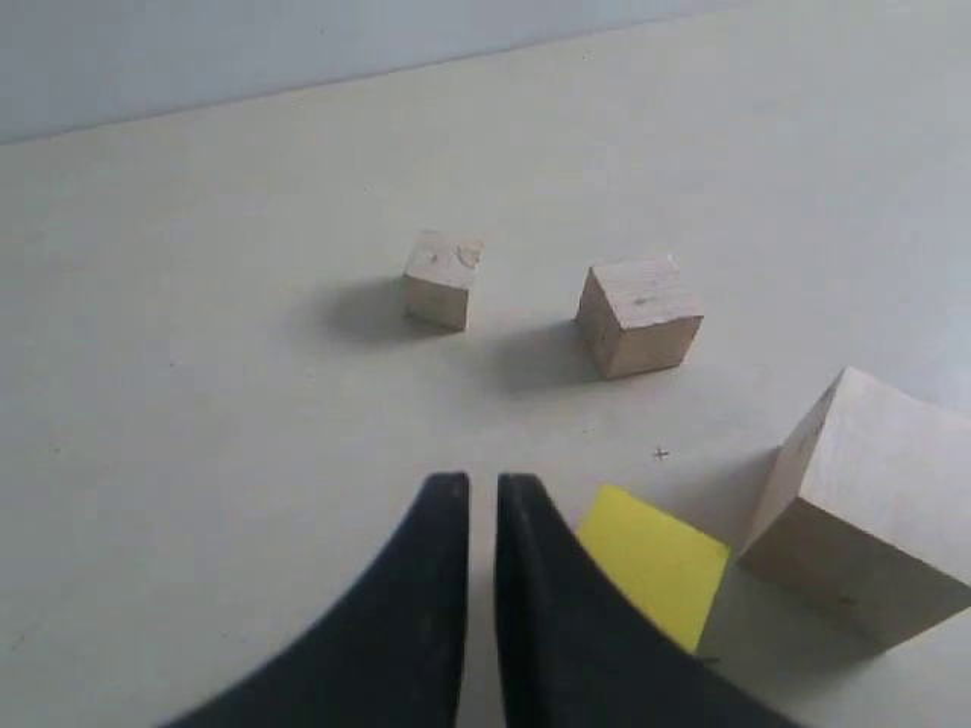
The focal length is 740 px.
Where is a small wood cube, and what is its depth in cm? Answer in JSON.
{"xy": [639, 317], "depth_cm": 40.5}
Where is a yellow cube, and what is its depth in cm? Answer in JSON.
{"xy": [665, 564], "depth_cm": 30.6}
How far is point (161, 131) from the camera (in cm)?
55.3
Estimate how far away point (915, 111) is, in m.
0.624
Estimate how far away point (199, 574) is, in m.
0.355
